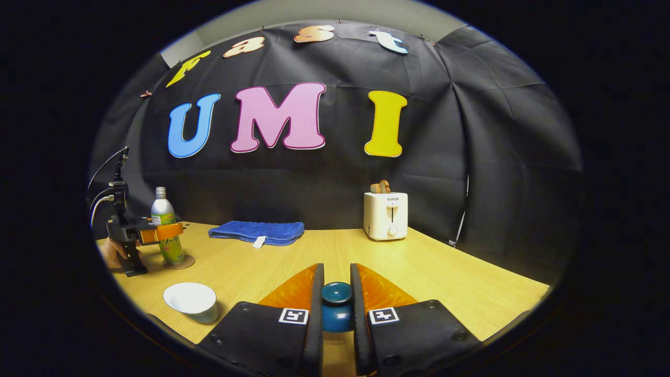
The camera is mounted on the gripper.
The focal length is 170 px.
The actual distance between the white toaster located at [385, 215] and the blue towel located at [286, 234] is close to 13.2 in.
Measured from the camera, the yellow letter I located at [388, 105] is 21.6 in away.
